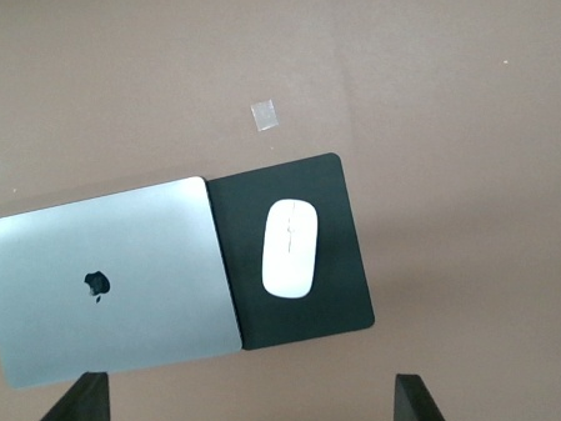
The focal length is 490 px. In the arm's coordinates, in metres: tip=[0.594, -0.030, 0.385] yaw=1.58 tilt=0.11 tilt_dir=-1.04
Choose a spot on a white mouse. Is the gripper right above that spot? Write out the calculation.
White mouse: at (292, 221)
Spot straight below the gripper: (308, 208)
Error right in the picture: about -0.017 m
Error up in the picture: about -0.014 m
Picture right, in the arm's axes = (cos(yaw), sin(yaw)) = (cos(1.58), sin(1.58)) = (-0.009, 1.000)
Picture up, in the arm's axes = (-sin(yaw), cos(yaw)) = (-1.000, -0.009)
Move = error right * picture right + error up * picture up = -0.017 * (-0.009, 1.000) + (-0.014) * (-1.000, -0.009) = (0.014, -0.017) m
Target = tip + move = (0.594, -0.030) + (0.014, -0.017) = (0.608, -0.047) m
Length of the move = sqrt(0.014^2 + (-0.017)^2) = 0.022 m
Lined up (within 0.02 m)? 0.022 >= 0.02, so no
